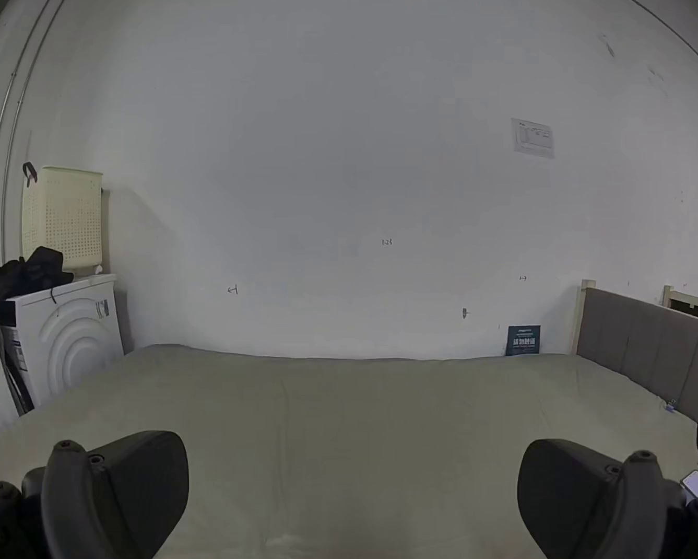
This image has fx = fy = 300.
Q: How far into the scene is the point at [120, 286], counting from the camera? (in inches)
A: 47.7 in
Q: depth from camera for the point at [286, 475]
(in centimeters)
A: 48.5 cm
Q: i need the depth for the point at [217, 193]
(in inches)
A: 45.0 in
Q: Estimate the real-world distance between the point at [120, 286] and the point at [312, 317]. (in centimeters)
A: 101.6 cm
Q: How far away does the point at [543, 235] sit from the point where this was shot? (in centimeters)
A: 111.4 cm
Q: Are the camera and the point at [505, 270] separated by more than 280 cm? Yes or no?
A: No
